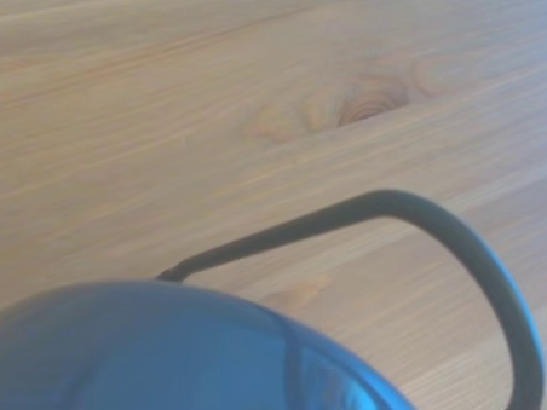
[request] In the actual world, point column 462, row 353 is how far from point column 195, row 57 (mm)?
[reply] 138
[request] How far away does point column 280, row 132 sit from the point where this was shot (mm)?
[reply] 259
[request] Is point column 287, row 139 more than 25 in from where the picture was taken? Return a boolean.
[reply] False
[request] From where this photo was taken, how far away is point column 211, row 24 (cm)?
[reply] 26.3
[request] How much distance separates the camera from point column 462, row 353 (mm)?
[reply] 258
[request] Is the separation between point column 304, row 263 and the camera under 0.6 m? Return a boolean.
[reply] True
